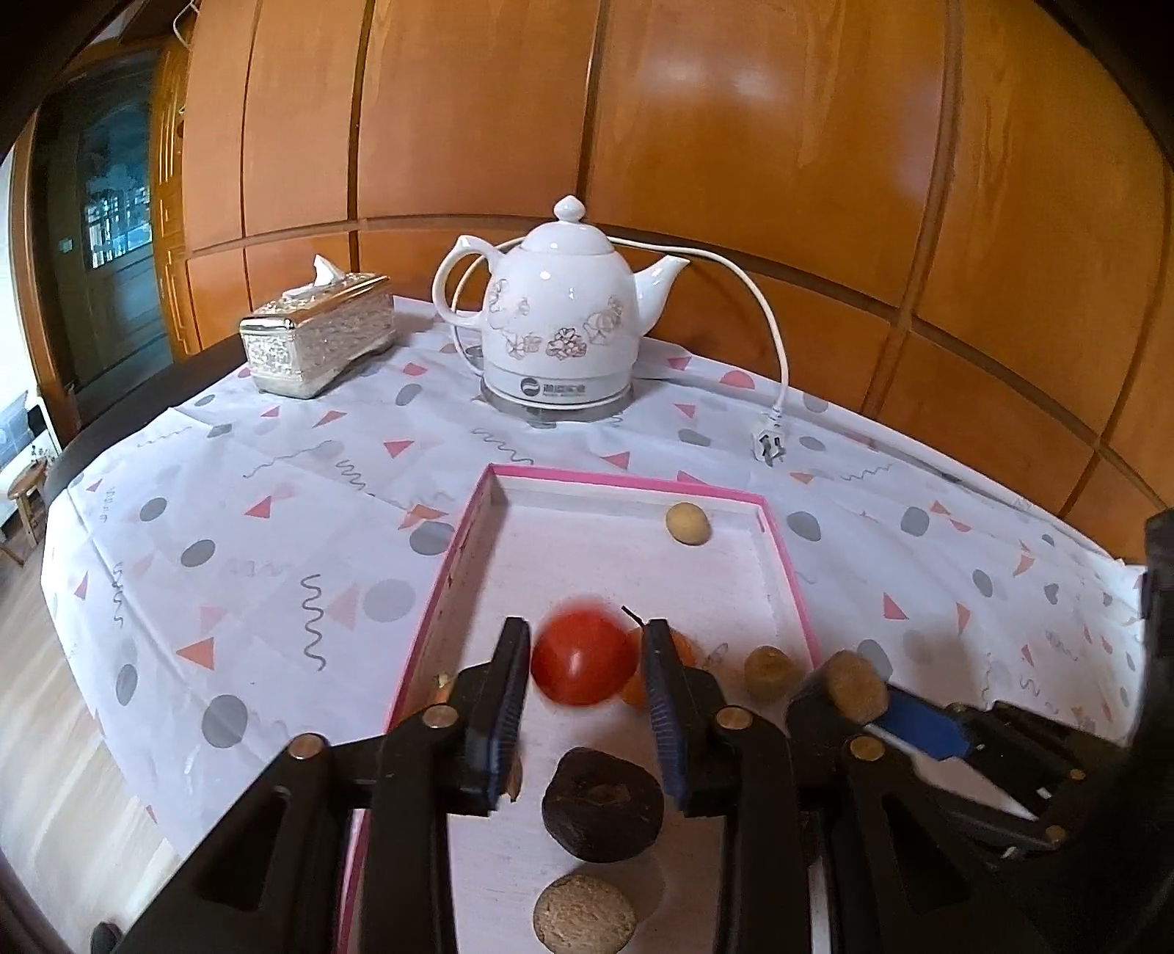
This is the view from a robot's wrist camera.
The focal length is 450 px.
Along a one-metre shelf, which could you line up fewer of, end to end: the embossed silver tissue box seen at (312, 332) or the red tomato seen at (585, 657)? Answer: the embossed silver tissue box
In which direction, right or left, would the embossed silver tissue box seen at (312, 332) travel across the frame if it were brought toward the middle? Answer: right
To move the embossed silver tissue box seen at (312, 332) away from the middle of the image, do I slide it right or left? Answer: left
